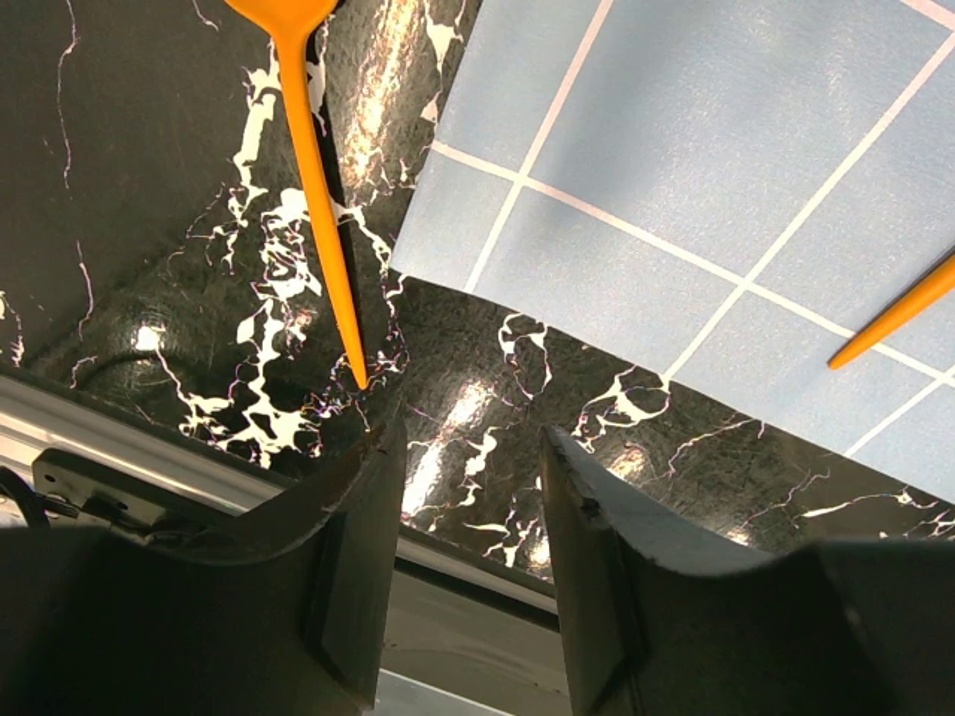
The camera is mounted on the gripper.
The orange spoon near (300, 23) lies to the gripper's left.
The distance from the camera to the orange spoon near (300, 23) is 16.0 cm.
